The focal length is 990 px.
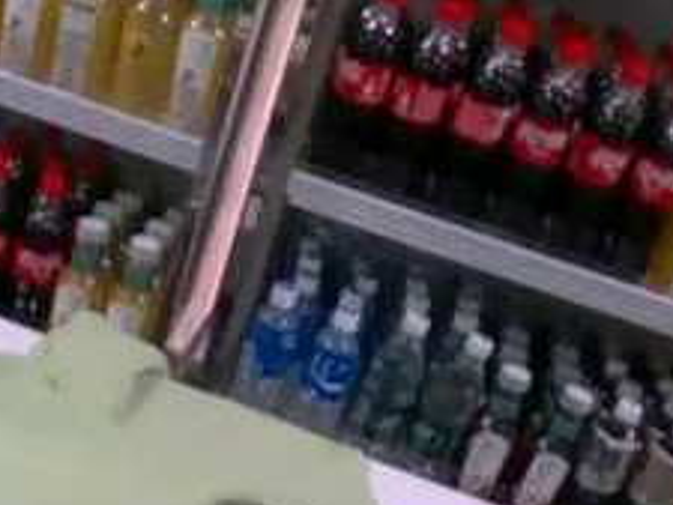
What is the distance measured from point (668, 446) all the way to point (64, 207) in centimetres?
79.7

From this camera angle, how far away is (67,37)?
1.16 m

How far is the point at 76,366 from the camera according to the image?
1.510 ft

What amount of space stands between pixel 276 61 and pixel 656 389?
2.170 feet

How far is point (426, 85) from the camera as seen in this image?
3.741ft

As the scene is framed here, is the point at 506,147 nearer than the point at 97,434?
No

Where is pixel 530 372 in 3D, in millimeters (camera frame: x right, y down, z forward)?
(252, 158, 1304)

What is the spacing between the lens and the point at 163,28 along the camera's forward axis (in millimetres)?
1155

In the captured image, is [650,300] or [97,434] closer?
[97,434]

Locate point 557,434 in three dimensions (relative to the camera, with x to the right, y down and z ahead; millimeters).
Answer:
(268, 224, 1213)

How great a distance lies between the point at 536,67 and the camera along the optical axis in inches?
45.63

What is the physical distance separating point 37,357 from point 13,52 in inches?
31.75

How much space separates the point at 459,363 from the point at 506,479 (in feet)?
0.59

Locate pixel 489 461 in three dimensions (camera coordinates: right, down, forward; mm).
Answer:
(188, 261, 1227)

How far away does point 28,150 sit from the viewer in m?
1.30

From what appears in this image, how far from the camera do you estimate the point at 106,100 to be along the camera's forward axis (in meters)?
1.19

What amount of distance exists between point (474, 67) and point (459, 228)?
182 millimetres

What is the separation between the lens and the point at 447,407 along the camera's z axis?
1.22 m

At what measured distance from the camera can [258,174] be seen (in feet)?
3.64

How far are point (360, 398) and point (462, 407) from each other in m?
0.13
